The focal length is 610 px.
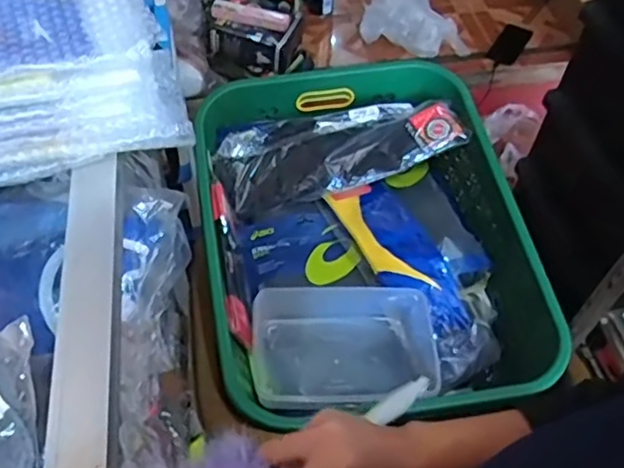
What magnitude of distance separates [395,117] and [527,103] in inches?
28.87

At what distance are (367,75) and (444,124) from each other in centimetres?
14.8

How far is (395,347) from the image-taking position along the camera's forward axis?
32.87 inches

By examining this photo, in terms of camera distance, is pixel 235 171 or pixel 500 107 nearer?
pixel 235 171

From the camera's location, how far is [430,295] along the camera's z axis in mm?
872

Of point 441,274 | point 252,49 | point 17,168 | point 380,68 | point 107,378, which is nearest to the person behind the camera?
point 107,378

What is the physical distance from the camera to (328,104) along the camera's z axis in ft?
3.371

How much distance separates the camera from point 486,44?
1.672m

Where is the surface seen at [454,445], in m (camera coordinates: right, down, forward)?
(0.097, 0.144, 0.425)

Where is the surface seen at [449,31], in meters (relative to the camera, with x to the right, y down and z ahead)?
(0.355, -0.524, 1.610)

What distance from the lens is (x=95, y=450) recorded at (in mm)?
396

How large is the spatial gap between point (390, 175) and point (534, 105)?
77.9cm

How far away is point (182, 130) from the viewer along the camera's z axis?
55.2 cm

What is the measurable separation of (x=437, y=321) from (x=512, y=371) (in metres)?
0.133

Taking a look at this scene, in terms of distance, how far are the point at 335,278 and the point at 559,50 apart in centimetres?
109.0

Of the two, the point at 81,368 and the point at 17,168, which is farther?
the point at 17,168

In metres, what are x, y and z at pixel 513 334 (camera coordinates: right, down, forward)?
(0.287, 0.144, 0.893)

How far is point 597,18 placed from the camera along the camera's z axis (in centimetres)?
104.1

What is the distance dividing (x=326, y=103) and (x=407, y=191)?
0.202 metres

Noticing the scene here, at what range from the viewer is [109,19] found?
0.535m

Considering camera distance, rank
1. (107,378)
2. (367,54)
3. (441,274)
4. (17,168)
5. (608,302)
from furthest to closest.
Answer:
(367,54) → (608,302) → (441,274) → (17,168) → (107,378)

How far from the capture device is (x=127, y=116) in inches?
20.92
